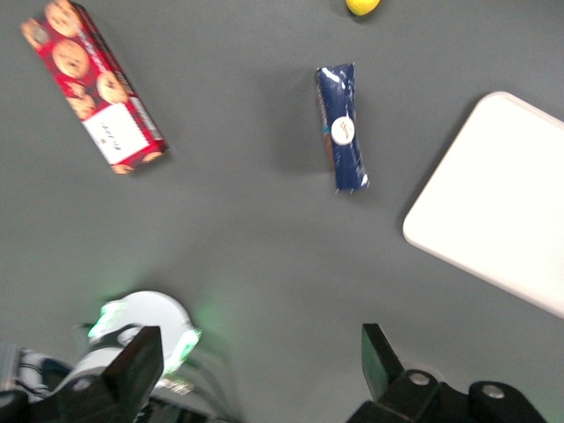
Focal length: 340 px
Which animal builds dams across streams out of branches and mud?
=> Beavers build dams across streams out of branches and mud.
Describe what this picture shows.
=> A grey surface seen from above holds a red box with cookies pictured on it, a navy packet, a white rounded board or tray and part of a yellow object, with black gripper fingers and a white, green-lit device along the bottom edge.
distance from the spot at pixel (x=278, y=226) to the longer red cookie box at (x=94, y=88)? Use a full sentence.
=> The real-world distance between the spot at pixel (x=278, y=226) and the longer red cookie box at (x=94, y=88) is approximately 31 centimeters.
The spot at pixel (x=270, y=254) is how far from the spot at pixel (x=219, y=374)? Use a full sentence.
=> The direct distance between the spot at pixel (x=219, y=374) and the spot at pixel (x=270, y=254) works out to 27 centimeters.
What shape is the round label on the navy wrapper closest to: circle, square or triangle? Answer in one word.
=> Circle
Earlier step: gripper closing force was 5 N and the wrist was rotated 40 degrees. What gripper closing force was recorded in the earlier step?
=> The gripper closing force was 5 N.
quick q: the spot at pixel (x=349, y=331) farther from cam than the longer red cookie box at (x=94, y=88)? Return a boolean.
=> True
